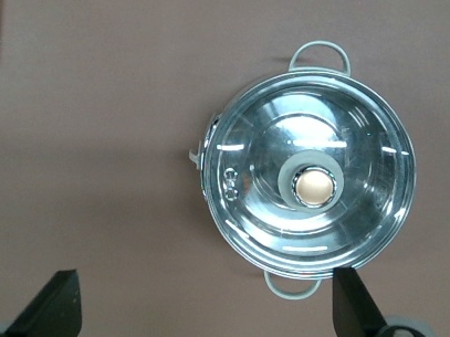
- The distance from the gripper fingertips to the pot at (304, 161) is what in cm? No need to be exact.
- roughly 30 centimeters
